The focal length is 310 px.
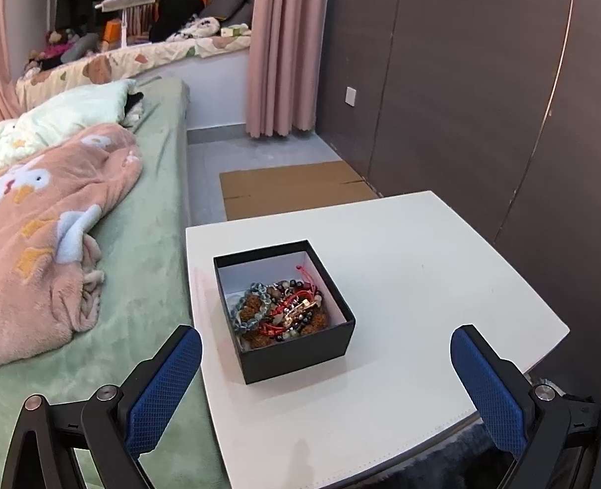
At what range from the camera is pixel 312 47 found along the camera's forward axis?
146.5 cm

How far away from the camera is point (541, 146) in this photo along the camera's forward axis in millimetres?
558

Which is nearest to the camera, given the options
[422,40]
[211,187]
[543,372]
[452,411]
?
[452,411]

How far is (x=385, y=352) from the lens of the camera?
29.4 centimetres

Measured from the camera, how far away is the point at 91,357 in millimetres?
258

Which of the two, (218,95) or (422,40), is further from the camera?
(218,95)

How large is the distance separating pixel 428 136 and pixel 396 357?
3.001 feet

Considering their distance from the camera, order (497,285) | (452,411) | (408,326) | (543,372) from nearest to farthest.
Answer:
(452,411) < (408,326) < (497,285) < (543,372)

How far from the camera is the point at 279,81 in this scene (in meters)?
1.536

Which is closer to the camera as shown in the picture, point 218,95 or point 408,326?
point 408,326

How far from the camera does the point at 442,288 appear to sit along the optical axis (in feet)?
1.196

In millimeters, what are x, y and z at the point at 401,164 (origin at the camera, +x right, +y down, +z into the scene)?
(406, -326, 1162)

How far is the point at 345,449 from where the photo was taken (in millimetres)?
215

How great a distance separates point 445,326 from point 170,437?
0.313 metres

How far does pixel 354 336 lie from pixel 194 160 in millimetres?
1541

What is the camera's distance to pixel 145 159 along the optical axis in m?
0.619

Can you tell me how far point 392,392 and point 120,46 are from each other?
1.996 m

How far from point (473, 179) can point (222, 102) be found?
1457 millimetres

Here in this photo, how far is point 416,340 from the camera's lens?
305 mm

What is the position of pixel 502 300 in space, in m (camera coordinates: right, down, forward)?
(0.270, 0.077, 0.342)

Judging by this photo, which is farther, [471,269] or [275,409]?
[471,269]

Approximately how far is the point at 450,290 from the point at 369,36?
1.279 metres

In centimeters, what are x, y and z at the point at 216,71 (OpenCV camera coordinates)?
(-49.8, -98.4, 151.2)
